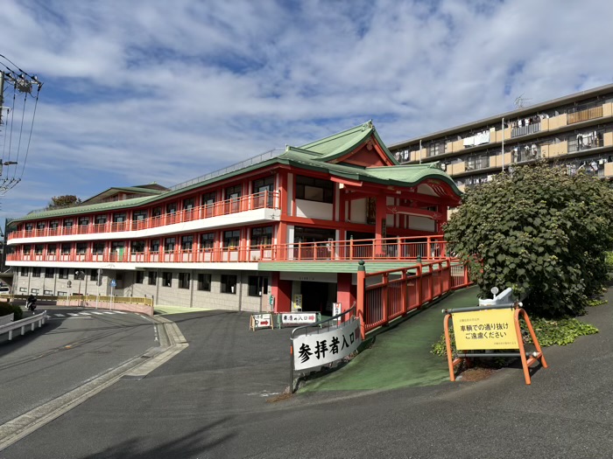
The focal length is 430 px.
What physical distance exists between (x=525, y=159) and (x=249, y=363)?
38.6 m

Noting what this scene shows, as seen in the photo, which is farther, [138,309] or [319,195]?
[138,309]

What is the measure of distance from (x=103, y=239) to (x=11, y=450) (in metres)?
45.1

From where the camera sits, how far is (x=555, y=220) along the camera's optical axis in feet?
27.9

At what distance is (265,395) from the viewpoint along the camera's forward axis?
9.27 meters

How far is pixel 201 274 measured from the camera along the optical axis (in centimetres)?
3419

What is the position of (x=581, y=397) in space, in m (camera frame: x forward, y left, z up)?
(5.66, -3.66, -2.23)

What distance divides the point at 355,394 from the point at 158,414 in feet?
12.5

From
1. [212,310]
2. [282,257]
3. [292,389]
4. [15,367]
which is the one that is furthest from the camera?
[212,310]

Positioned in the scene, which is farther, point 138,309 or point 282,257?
point 138,309

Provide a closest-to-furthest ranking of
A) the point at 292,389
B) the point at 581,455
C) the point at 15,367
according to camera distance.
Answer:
the point at 581,455
the point at 292,389
the point at 15,367

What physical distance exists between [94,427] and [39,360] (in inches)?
348

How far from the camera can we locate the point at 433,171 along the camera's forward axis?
25609 millimetres

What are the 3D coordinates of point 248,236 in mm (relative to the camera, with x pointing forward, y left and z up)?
(29344, 4010, -482)

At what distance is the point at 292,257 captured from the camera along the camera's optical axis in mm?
24578

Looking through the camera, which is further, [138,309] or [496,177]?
[138,309]

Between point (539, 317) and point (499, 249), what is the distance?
2.06 m

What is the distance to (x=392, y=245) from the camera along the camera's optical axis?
17.8m

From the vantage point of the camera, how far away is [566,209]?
8.85 metres

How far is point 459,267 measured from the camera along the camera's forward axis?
16.4 metres

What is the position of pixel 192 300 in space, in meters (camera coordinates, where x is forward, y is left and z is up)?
(34.47, 9.24, -5.74)

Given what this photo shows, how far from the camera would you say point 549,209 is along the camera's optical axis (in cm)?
889

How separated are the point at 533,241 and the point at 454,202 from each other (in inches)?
846
